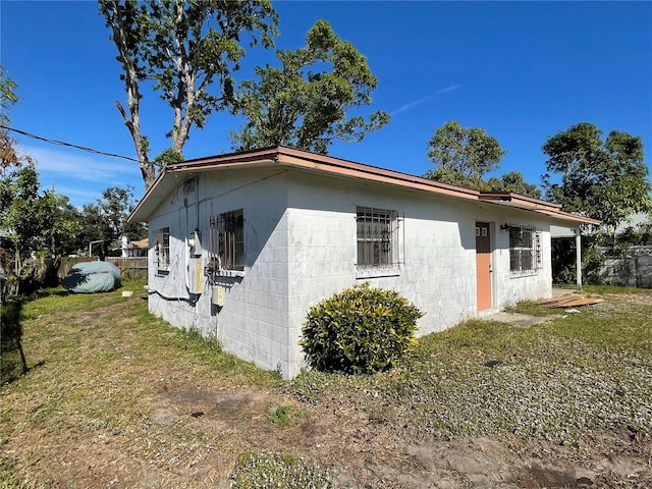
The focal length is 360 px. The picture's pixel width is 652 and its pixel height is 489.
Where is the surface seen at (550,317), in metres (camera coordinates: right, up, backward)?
(5.10, -1.65, -8.19)

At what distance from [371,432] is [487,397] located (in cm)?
143

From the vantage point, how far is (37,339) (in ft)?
24.1

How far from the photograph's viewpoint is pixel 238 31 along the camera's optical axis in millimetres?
17000

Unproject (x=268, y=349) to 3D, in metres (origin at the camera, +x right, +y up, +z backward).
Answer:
(-0.78, -1.43, -4.90)

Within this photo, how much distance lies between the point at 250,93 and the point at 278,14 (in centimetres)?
380

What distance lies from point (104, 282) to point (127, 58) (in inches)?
380

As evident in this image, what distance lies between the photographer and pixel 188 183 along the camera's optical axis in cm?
748

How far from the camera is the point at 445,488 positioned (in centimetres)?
251

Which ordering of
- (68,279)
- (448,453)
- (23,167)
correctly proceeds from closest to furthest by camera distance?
(448,453), (23,167), (68,279)

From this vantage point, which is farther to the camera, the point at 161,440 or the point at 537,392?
the point at 537,392

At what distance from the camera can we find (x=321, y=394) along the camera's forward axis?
4.05 m

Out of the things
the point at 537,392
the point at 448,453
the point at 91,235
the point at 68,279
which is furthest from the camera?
the point at 91,235

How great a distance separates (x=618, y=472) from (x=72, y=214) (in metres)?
42.4

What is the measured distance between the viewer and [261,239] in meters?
5.02

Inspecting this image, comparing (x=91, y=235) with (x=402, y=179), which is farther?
(x=91, y=235)

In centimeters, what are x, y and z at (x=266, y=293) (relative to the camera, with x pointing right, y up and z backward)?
(-81, -67, -491)

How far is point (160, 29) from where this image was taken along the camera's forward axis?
1588 centimetres

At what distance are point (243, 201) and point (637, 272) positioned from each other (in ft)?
53.2

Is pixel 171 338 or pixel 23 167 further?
pixel 23 167

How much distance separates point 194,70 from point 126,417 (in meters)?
17.1

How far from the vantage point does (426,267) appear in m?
6.61

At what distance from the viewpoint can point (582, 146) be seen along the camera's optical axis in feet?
53.8
